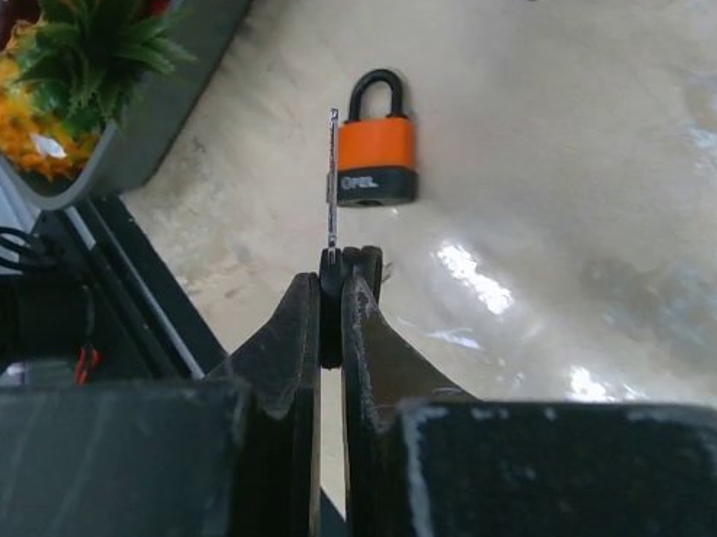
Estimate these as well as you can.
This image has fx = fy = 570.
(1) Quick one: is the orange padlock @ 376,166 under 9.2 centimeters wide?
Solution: yes
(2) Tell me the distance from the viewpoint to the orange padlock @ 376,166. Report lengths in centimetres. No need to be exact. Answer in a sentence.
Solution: The orange padlock @ 376,166 sits 28 centimeters from the camera.
